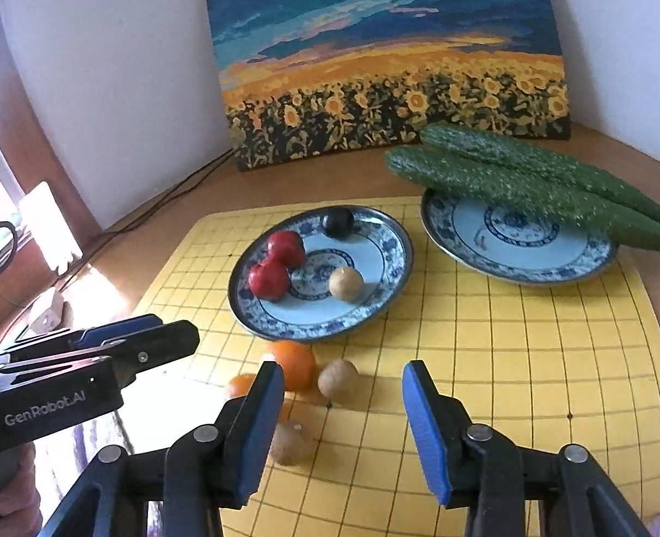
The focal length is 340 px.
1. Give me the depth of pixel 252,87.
425 mm
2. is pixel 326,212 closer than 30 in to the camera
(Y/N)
Y
